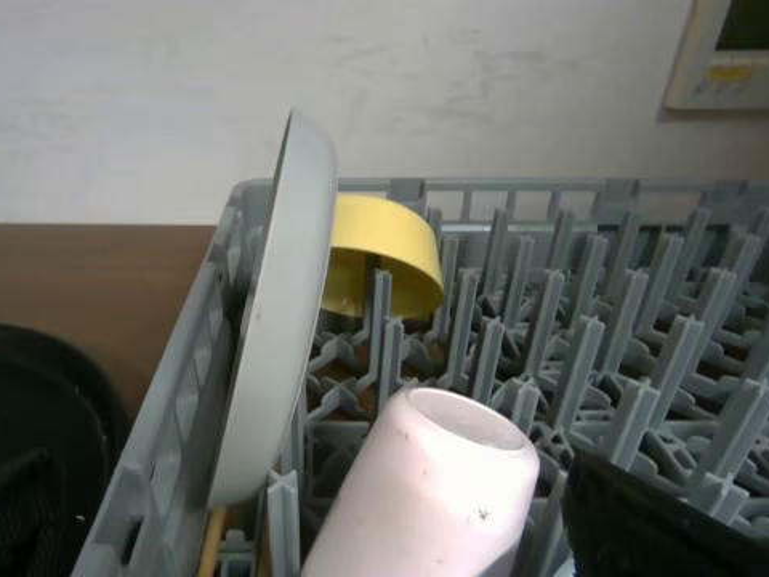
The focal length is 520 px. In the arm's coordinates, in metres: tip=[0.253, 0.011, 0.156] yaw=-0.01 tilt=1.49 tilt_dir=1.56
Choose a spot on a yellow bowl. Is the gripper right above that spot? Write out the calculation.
Yellow bowl: at (382, 231)
Going straight down, the gripper lands: below the picture
Offset right in the picture ≈ 0.041 m
Offset up in the picture ≈ 0.220 m
Picture right, in the arm's axes = (cos(yaw), sin(yaw)) = (cos(-0.01), sin(-0.01)) = (1.000, -0.010)
Picture up, in the arm's axes = (-sin(yaw), cos(yaw)) = (0.010, 1.000)
Move = offset right · picture right + offset up · picture up = 0.041 · (1.000, -0.010) + 0.220 · (0.010, 1.000) = (0.043, 0.220) m
Goal = tip + move = (0.253, 0.011) + (0.043, 0.220) = (0.296, 0.231) m
Distance to move = √(0.043² + 0.220²) = 0.224 m
Lined up (within 0.02 m)? 0.224 ≥ 0.02, so no
